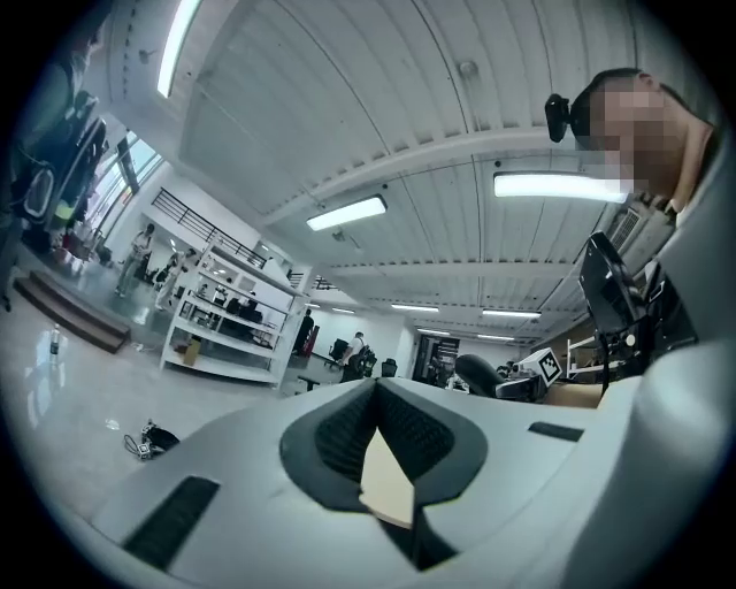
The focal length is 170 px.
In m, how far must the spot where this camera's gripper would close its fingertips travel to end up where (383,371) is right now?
5.048

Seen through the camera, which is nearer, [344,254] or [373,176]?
[373,176]

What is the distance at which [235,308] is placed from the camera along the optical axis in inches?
219.16

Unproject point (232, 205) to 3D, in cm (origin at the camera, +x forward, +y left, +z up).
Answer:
(237.2, 237.0, 149.1)

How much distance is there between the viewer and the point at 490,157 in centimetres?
109.1

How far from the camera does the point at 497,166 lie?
1.134 meters

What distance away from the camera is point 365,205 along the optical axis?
1646mm

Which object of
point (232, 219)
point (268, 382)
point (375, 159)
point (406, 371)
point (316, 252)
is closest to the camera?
point (375, 159)

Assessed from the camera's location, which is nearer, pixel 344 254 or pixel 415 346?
pixel 344 254

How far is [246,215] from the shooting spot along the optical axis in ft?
8.550

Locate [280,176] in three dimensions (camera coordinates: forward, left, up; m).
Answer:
(1.908, 1.185, 1.522)

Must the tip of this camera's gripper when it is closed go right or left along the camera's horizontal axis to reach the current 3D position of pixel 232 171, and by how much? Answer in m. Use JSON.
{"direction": "left", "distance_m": 2.046}

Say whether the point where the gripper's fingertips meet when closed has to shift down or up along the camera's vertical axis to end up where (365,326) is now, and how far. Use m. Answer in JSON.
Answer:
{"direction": "down", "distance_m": 1.062}

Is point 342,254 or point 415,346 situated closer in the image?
point 342,254

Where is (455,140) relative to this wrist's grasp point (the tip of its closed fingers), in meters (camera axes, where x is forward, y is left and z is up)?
(0.911, -0.672, 1.234)

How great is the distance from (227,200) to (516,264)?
15.826ft

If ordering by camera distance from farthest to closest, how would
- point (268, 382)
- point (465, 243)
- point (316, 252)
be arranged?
point (316, 252) → point (268, 382) → point (465, 243)

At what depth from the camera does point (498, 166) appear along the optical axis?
113.2cm

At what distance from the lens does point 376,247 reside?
9.842ft

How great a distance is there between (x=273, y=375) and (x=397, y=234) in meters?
3.440

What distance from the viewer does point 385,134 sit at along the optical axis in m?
1.208

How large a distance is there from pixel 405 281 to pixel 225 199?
12.803 feet

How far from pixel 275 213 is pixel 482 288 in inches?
162.44

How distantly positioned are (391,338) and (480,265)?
10.983ft

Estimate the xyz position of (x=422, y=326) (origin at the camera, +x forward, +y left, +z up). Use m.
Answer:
(5.427, -1.728, -1.143)

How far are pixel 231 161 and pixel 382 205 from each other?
2270 mm

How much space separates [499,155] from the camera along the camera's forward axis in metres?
1.046
